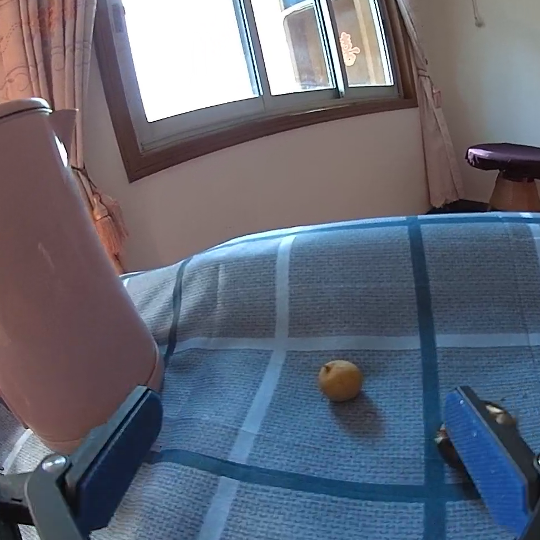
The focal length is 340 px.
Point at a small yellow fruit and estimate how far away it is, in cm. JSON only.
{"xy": [340, 380], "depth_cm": 19.4}
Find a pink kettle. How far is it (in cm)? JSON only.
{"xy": [31, 290], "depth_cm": 15.5}
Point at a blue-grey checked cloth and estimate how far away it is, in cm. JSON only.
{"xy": [276, 508], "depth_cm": 14.3}
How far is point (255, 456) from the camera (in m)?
0.17
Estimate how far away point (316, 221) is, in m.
1.44
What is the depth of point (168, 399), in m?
0.23
